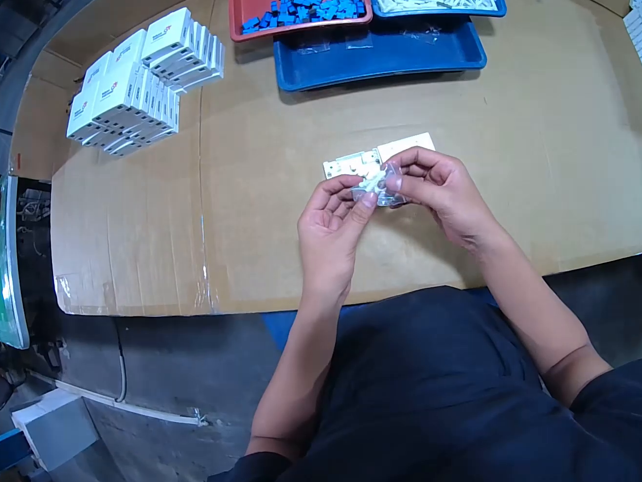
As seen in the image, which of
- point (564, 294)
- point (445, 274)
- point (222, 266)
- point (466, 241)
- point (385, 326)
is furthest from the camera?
point (564, 294)

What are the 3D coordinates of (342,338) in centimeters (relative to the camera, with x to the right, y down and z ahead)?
(2.9, 13.4, 39.8)

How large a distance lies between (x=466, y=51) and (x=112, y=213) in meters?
0.788

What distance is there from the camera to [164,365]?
134.8 centimetres

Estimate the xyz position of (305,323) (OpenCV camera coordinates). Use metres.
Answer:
(-0.018, 0.094, 0.335)

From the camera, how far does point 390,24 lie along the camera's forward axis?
0.442 metres

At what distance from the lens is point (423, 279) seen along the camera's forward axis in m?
0.433

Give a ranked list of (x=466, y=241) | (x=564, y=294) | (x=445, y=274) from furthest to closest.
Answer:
(x=564, y=294), (x=445, y=274), (x=466, y=241)

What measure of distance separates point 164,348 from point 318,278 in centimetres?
143.6

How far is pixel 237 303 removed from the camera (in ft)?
1.638

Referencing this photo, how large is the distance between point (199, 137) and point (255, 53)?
0.195 metres

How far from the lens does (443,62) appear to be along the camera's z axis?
0.422 m

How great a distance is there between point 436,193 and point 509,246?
0.110 meters

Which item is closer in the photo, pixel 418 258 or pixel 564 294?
pixel 418 258

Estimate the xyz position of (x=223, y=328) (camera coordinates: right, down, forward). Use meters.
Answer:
(-0.467, 0.409, 1.328)

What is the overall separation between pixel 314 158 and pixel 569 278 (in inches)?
37.15

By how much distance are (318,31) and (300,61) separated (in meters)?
0.072

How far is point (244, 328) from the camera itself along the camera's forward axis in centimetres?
132.6

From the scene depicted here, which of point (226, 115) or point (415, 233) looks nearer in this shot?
point (415, 233)

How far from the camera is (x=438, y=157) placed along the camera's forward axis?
12.27 inches

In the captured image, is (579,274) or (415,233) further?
(579,274)

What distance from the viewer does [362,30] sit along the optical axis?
0.449 m

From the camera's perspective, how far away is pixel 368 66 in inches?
17.18
